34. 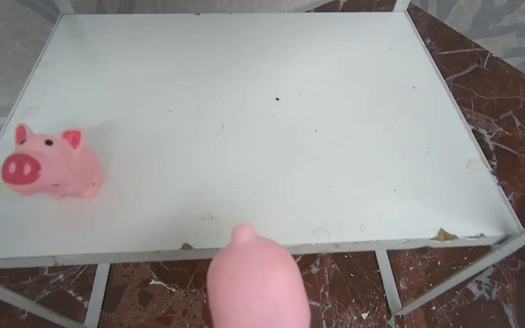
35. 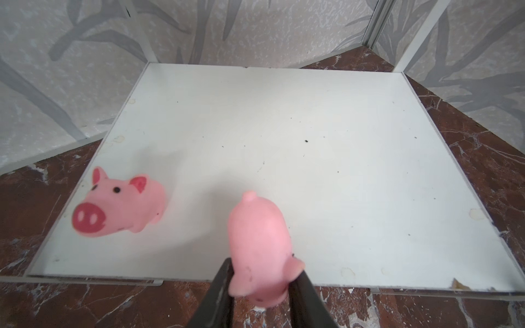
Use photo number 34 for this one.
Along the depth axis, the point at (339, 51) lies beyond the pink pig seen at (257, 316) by 160 mm.
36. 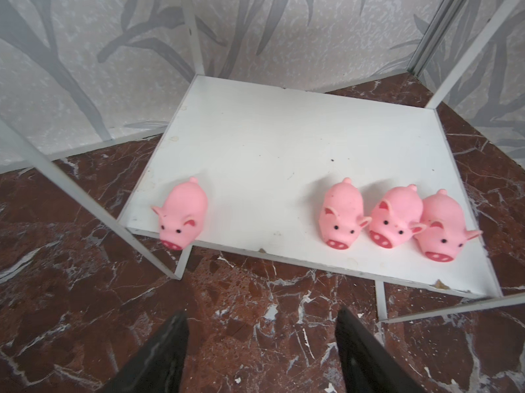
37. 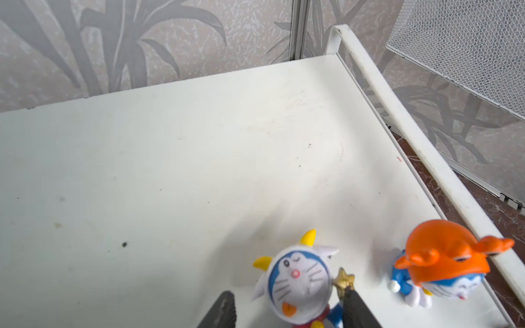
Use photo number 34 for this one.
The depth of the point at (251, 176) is 175 mm.
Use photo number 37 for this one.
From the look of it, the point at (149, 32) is 412 mm from the camera.
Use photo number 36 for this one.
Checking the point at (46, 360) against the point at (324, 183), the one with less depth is the point at (324, 183).
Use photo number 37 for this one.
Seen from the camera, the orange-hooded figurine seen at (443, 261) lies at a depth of 80 mm.
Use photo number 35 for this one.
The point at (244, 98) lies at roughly 183 mm from the camera.
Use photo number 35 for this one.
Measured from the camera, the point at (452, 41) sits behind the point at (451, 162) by 294 mm.
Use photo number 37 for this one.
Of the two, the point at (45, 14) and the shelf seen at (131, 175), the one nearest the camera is the shelf seen at (131, 175).
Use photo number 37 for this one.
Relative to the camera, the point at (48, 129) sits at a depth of 165 mm.
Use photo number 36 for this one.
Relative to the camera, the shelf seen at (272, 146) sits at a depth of 222 mm.
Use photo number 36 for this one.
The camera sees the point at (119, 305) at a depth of 292 mm.
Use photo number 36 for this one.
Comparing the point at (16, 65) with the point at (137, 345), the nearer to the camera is the point at (137, 345).
